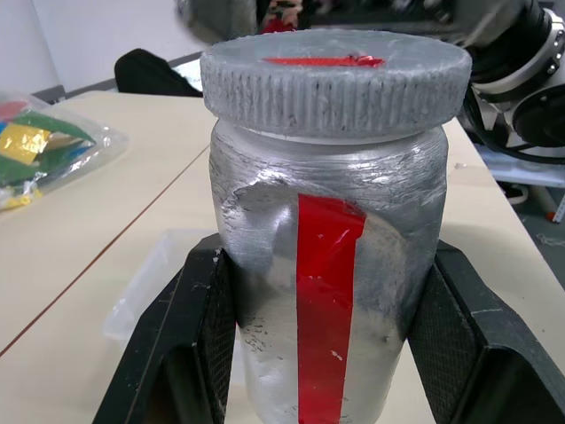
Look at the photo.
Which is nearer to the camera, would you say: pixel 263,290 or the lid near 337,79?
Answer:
lid near 337,79
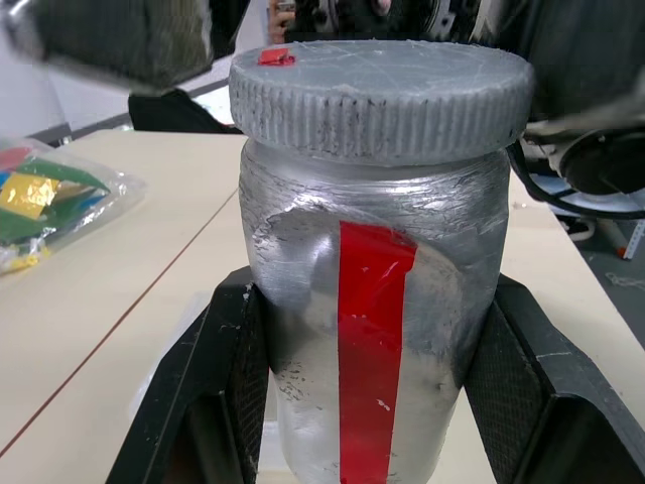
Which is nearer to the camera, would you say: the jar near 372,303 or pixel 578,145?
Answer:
jar near 372,303
